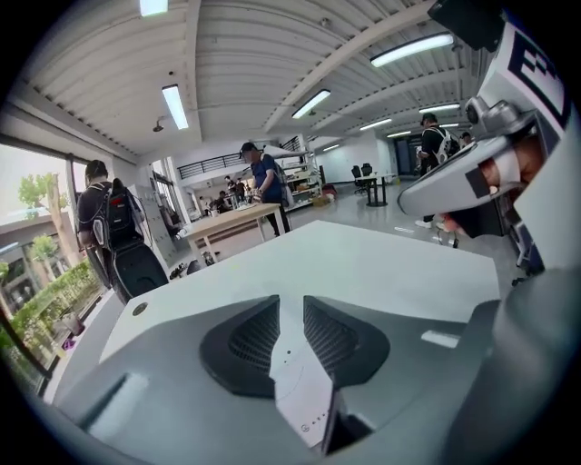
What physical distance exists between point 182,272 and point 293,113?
4170 millimetres

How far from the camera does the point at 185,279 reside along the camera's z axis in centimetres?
35.5

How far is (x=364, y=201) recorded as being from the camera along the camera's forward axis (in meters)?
4.06

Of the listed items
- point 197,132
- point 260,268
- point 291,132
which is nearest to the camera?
point 260,268

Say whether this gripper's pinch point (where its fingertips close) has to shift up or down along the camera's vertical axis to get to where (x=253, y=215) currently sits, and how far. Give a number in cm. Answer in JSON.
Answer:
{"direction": "up", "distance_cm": 20.4}

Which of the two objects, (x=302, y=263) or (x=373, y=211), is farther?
(x=373, y=211)

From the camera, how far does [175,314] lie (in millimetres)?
219

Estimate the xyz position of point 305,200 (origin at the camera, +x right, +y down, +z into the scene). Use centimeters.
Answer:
(56.1, -103.6, 458.2)

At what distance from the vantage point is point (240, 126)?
3246 millimetres

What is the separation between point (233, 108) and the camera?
2287mm

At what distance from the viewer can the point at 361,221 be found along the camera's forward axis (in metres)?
2.66

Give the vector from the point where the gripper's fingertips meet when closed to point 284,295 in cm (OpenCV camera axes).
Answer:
(-1.6, 6.7, 13.0)

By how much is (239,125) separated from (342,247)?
4398 millimetres

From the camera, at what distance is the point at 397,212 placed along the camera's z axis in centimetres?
262.7

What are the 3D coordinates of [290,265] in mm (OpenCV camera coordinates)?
(3, 86, 329)

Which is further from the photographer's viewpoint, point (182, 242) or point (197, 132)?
point (182, 242)

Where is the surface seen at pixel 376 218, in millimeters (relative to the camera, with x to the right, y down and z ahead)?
(1868, -261, 2641)

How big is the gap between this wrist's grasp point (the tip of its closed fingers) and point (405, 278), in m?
0.22

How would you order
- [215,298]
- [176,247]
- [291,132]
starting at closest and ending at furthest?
1. [215,298]
2. [176,247]
3. [291,132]

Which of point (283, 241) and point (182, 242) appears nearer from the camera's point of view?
point (283, 241)

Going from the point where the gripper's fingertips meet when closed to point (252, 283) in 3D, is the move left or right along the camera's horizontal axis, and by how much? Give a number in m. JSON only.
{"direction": "left", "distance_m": 0.089}

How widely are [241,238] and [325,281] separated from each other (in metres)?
3.18

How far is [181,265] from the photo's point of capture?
2.14m

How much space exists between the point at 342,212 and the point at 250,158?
8.522ft

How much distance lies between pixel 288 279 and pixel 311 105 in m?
3.50

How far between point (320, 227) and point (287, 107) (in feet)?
11.69

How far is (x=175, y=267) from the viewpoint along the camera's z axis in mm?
2306
